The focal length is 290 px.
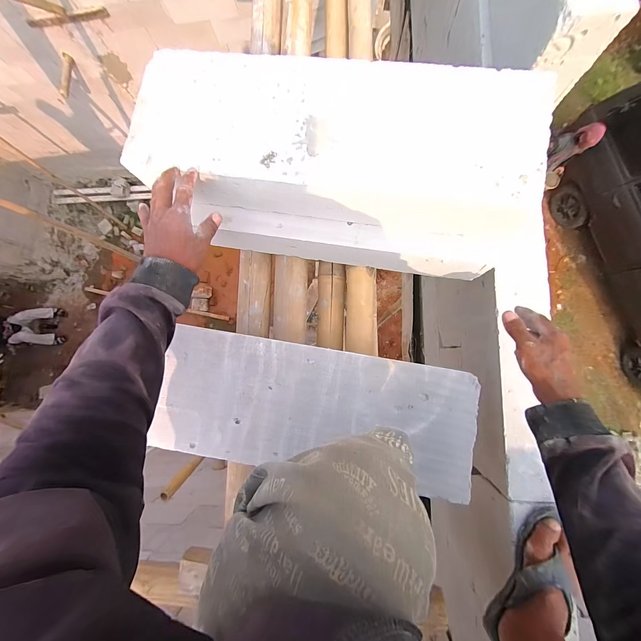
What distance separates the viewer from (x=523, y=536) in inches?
20.41

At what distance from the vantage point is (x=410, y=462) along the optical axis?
239 mm

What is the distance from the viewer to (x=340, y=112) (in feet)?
1.334

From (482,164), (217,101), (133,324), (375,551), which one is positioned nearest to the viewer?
(375,551)

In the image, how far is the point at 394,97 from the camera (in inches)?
16.05

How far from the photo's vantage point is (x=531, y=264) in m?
0.572

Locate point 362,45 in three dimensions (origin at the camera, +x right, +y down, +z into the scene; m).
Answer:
(0.094, -0.615, 0.647)

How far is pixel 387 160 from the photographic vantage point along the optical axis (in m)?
0.407

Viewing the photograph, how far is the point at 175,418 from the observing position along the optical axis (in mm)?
463

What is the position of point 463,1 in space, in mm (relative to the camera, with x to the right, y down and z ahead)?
(359, -797, 725)

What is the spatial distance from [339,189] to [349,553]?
414 mm

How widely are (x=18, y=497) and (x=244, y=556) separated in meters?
0.175

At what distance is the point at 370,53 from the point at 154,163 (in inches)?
21.68

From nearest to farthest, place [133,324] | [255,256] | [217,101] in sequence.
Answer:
1. [133,324]
2. [217,101]
3. [255,256]

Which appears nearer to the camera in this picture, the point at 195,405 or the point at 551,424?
the point at 551,424

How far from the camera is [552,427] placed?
346 mm

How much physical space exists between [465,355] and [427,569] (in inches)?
25.79

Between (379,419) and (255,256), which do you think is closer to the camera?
(379,419)

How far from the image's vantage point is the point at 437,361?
986mm

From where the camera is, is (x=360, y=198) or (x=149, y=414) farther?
(x=360, y=198)

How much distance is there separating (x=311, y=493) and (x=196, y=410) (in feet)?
1.130

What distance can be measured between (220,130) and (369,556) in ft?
1.705

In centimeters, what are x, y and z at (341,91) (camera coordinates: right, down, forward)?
(2.9, -32.4, 41.0)
